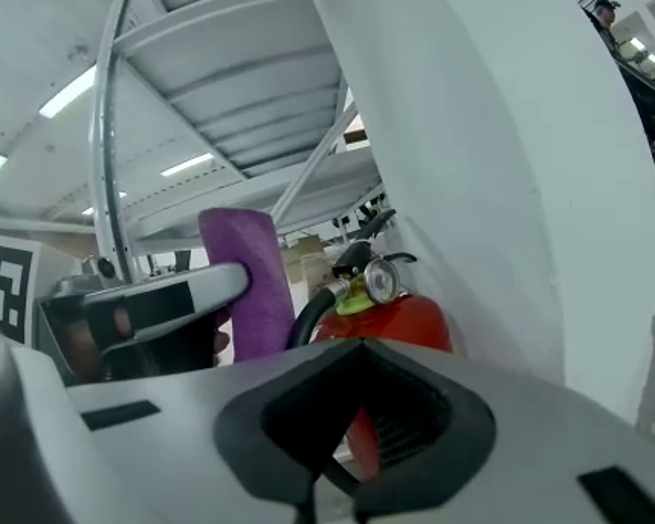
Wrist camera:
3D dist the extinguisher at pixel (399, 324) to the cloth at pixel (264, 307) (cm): 9.4
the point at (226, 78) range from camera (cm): 53.4
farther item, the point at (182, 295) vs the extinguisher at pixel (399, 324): extinguisher at pixel (399, 324)
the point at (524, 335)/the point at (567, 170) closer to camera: point at (567, 170)
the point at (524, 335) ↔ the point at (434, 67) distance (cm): 18.5
